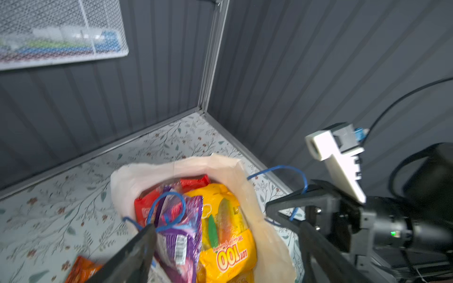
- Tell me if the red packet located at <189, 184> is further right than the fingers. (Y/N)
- N.
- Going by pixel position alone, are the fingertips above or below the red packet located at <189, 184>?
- Below.
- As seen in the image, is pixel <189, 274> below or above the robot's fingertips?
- Below.
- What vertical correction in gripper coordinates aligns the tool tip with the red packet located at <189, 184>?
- Down: 17.1 centimeters.
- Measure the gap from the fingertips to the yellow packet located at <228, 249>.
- 25.6 centimeters.
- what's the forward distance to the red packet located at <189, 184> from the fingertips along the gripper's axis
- 24.0 centimeters.
